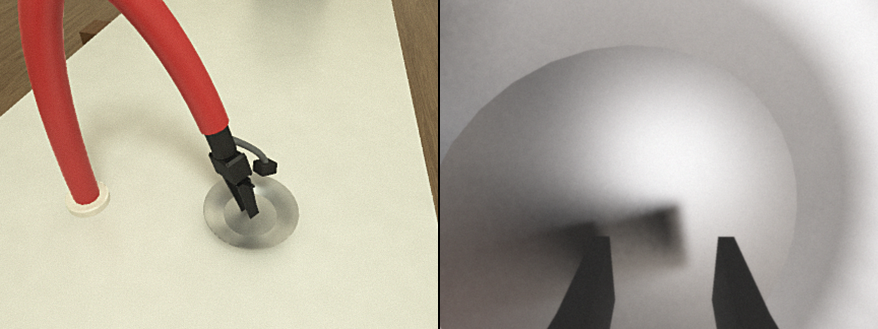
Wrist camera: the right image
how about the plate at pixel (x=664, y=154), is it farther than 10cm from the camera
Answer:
No.
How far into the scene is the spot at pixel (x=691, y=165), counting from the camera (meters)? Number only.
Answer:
0.088
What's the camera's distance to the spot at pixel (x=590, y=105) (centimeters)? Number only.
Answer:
7.6
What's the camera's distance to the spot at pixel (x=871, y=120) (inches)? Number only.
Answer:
3.6
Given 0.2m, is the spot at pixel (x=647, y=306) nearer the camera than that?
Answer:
Yes.
